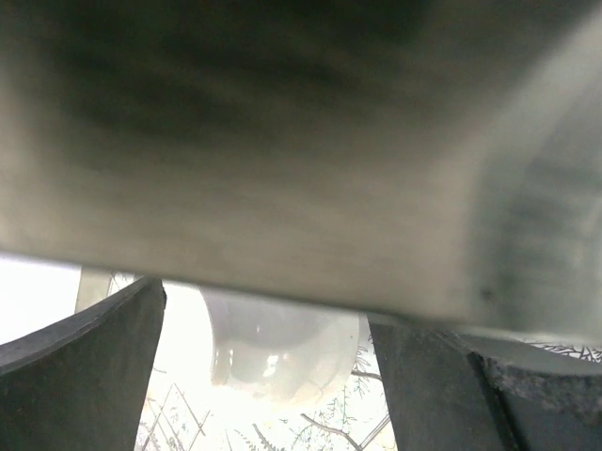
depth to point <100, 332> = 3.5 inches
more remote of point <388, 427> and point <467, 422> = point <388, 427>
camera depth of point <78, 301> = 21.6 inches
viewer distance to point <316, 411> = 10.3 inches
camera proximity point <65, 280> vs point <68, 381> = point <68, 381>
